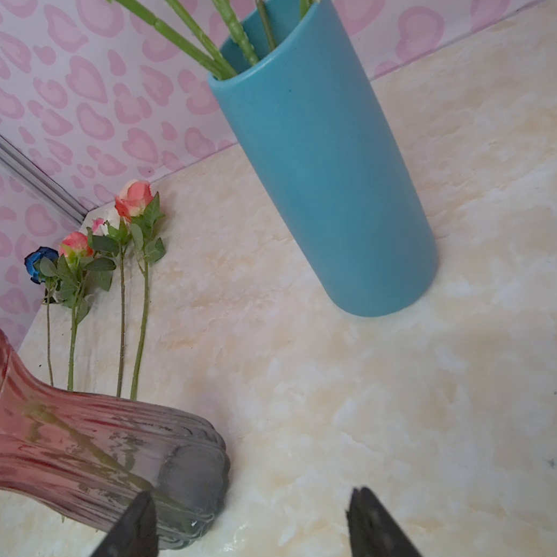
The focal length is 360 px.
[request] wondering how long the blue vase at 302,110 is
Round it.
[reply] 22 cm
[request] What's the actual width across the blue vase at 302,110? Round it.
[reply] 8 cm
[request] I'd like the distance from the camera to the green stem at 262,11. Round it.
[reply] 20 cm
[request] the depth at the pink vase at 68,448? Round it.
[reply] 22 cm
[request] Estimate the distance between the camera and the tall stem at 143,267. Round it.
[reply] 58 cm
